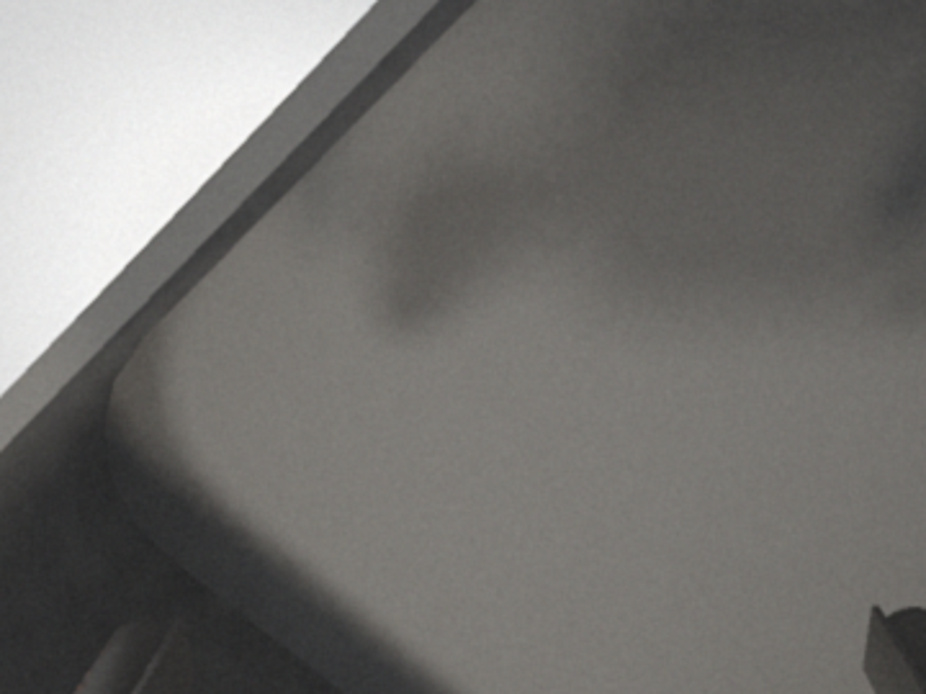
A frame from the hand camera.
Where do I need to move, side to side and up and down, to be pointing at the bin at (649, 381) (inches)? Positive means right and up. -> [1.0, 0.2]
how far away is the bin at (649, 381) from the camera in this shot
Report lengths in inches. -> 7.5
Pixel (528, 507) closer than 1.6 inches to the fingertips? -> No
